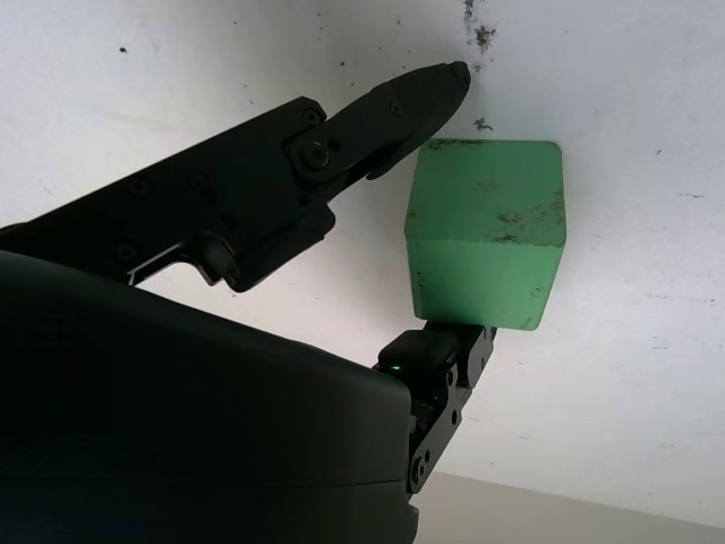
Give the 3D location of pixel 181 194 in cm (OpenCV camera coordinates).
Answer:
(-3.3, -1.4, 7.6)

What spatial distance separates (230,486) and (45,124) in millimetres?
223

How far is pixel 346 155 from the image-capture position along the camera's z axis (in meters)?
0.09

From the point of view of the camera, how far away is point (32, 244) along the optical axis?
0.06 metres

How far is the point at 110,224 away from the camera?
0.230 feet

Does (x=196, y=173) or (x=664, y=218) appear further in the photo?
(x=664, y=218)

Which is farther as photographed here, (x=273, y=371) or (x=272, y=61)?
(x=272, y=61)

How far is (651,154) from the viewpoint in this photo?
0.14 metres

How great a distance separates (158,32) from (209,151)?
0.355 feet

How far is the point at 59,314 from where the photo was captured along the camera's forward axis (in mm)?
49

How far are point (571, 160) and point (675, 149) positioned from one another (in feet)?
0.10

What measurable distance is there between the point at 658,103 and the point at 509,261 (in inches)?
2.60

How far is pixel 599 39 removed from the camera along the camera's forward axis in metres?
0.12

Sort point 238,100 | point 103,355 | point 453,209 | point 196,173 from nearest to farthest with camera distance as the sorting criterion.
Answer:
point 103,355, point 196,173, point 453,209, point 238,100

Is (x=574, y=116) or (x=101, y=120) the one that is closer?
(x=574, y=116)

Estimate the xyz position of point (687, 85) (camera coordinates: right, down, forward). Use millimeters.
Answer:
(90, -53, 125)

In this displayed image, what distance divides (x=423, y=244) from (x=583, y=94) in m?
0.07

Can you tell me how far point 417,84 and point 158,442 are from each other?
9.4 cm

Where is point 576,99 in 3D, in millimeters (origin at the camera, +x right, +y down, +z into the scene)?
(63, -54, 136)

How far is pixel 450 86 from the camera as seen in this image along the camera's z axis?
115 mm

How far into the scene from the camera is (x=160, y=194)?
0.07m

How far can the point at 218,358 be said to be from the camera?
0.198 feet

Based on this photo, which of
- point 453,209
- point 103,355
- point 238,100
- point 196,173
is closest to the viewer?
point 103,355
